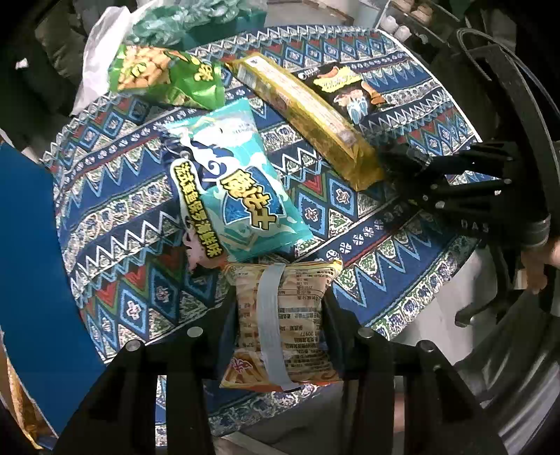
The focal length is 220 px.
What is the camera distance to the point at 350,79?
0.195m

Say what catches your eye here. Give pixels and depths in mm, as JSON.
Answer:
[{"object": "beige packet", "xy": [284, 315], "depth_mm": 88}]

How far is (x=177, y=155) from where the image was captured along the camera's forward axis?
165mm

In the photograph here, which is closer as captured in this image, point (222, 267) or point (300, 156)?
point (222, 267)

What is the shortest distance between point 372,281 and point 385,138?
17.1 centimetres

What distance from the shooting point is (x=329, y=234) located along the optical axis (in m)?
0.180

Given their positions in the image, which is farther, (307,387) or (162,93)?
(162,93)

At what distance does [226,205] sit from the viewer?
0.157 m

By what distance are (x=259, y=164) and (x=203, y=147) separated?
5.2cm

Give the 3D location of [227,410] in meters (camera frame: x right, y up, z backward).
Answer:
(-0.040, -0.138, -0.124)

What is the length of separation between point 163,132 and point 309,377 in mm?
231

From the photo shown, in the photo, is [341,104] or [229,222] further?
[341,104]

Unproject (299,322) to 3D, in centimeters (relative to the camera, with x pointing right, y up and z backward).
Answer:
(0.9, -3.7, -8.7)

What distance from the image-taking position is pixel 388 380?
0.048 meters

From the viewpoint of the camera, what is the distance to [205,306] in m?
0.154

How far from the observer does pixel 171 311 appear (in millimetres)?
145

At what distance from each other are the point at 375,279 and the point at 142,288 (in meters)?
0.191

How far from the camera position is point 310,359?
83mm
